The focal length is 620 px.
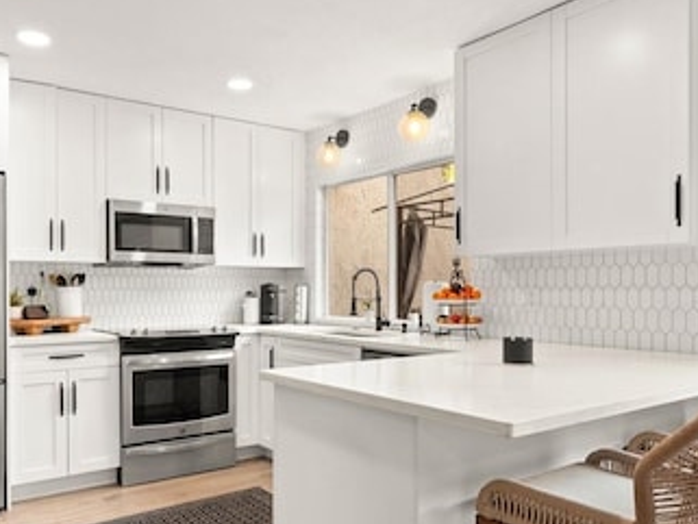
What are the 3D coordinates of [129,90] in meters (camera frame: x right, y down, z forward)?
(-1.40, -1.08, 3.87)

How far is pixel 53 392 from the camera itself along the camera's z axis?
11.1ft

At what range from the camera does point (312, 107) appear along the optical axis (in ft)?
14.4

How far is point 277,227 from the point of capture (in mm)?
4829

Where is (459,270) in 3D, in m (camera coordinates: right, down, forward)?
(0.66, 0.06, 3.90)

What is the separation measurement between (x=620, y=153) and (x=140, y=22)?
2191 mm

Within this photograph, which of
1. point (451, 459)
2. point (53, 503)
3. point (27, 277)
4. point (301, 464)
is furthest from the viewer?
point (27, 277)

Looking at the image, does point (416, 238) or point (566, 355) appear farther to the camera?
point (416, 238)

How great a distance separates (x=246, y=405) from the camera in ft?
13.7

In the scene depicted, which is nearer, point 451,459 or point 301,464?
point 451,459

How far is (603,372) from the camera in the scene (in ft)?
6.85

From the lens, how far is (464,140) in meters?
3.27

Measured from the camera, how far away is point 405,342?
3272mm

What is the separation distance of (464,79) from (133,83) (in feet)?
6.41

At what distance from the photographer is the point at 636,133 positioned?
2.61 metres

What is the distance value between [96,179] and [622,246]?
3.03 metres

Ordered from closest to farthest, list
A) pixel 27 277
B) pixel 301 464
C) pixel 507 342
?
1. pixel 301 464
2. pixel 507 342
3. pixel 27 277

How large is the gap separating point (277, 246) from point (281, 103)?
1116mm

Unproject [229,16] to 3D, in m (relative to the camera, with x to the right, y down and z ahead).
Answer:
(-0.56, -1.12, 2.88)

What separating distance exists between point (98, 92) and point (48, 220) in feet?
2.91

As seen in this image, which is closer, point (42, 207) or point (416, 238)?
point (42, 207)

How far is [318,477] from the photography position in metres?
1.82

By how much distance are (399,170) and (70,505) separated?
2918 mm
